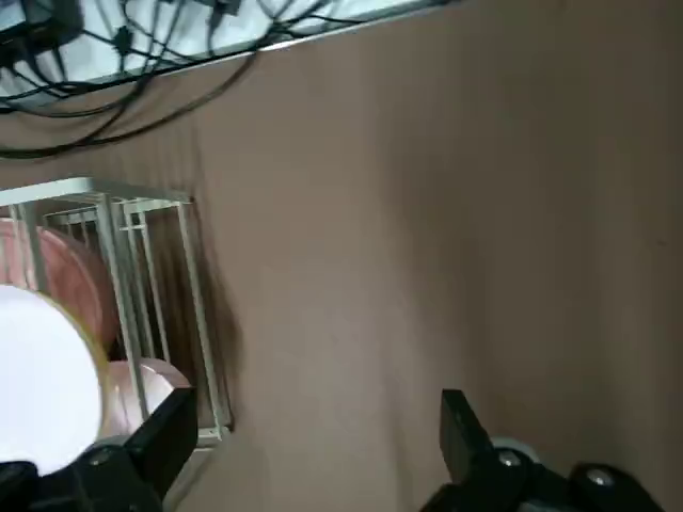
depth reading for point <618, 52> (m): 0.44
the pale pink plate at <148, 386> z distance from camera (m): 0.40
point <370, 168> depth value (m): 0.48
